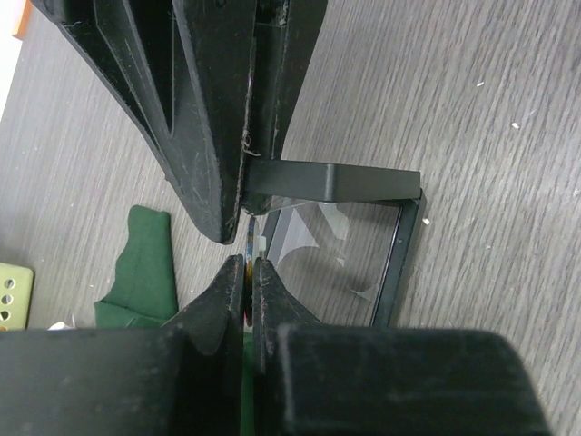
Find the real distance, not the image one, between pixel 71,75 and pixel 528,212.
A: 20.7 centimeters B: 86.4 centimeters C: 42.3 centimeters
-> C
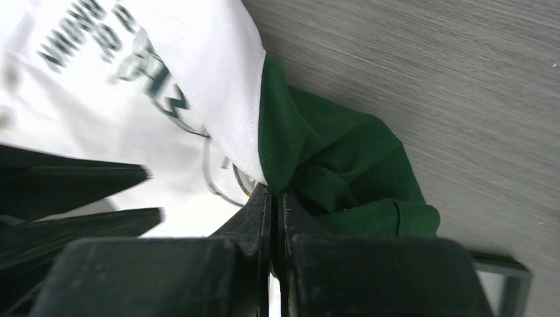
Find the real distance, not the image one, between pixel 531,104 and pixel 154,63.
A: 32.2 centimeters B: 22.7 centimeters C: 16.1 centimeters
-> A
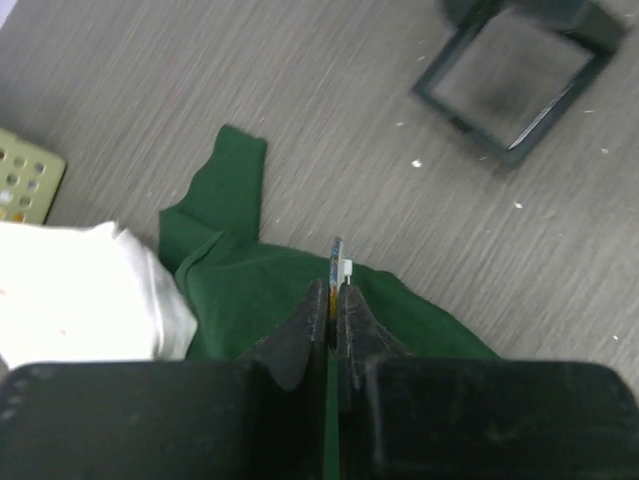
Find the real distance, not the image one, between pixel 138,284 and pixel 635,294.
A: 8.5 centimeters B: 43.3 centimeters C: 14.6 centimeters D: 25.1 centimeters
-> D
